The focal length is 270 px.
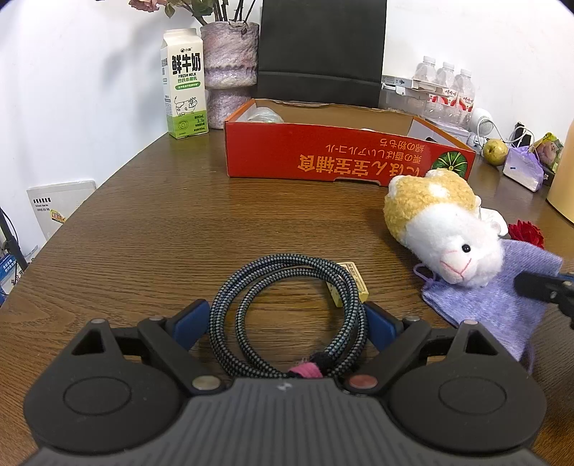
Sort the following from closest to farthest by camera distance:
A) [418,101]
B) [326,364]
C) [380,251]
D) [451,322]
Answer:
[326,364]
[451,322]
[380,251]
[418,101]

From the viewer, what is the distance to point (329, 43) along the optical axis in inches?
16.68

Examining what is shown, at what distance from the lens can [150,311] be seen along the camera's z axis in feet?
0.518

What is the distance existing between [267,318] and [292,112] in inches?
16.82

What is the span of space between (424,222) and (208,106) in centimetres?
51.5

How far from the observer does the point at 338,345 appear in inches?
4.68

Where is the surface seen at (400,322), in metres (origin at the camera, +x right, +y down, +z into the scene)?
(0.050, 0.037, 0.106)

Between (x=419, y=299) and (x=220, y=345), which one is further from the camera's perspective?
(x=419, y=299)

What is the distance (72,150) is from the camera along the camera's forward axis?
0.627m

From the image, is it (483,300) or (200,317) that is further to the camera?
(483,300)

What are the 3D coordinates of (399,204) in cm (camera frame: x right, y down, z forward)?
(9.1, -2.7, 19.9)

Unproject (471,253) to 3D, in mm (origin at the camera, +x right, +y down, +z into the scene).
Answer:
(122, 10, 145)

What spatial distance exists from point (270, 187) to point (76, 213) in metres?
0.246

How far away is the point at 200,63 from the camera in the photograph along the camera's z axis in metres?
0.417

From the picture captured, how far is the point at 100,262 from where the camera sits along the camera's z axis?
0.191m

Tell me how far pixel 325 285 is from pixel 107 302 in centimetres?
15.8

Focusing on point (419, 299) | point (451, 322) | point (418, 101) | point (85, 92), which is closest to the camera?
point (451, 322)

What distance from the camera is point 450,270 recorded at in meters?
0.150

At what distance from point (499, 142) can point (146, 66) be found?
2.988 ft

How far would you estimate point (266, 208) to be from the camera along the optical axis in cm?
26.5

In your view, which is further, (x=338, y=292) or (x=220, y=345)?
(x=338, y=292)

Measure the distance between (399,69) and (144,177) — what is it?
0.630m

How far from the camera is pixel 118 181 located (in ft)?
1.056
